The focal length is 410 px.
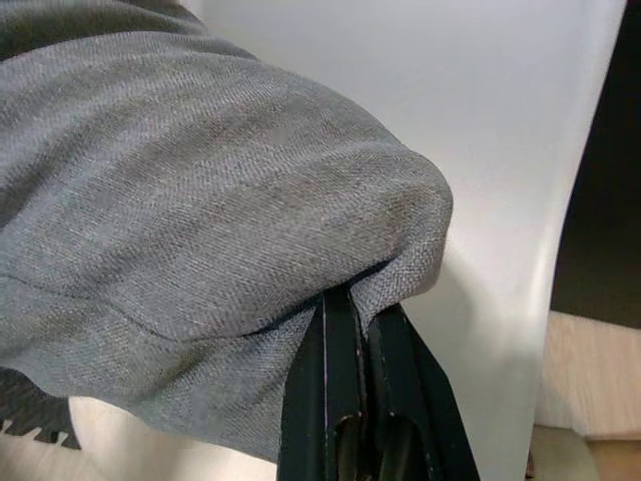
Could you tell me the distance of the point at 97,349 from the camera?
10.1cm

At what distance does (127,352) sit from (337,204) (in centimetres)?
6.2

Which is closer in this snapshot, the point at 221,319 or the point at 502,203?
the point at 221,319

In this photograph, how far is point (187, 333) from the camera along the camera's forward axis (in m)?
0.094

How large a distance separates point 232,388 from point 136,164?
60 mm

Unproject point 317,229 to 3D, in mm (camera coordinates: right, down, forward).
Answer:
(-1, -1, 91)

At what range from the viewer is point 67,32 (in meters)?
0.120

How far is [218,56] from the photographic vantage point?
4.79 inches

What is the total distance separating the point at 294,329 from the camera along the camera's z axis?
96 mm

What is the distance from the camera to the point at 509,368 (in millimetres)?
320

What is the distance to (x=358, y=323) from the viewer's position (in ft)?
0.290

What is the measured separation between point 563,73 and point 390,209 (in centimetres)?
26.0

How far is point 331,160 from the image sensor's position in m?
0.102

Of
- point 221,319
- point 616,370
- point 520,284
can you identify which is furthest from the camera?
point 616,370

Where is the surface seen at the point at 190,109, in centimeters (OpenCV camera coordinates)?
(-3.4, -3.3, 10.5)

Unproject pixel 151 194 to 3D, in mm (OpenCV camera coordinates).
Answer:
(-41, -10, 97)

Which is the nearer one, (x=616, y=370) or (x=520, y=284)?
(x=520, y=284)

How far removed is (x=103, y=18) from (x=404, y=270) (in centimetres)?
11.8

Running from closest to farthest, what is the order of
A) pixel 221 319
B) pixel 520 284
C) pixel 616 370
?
pixel 221 319
pixel 520 284
pixel 616 370

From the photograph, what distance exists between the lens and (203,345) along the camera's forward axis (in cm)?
9.6

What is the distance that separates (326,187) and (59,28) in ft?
0.312

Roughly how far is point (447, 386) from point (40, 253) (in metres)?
0.099

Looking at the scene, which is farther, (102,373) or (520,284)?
(520,284)
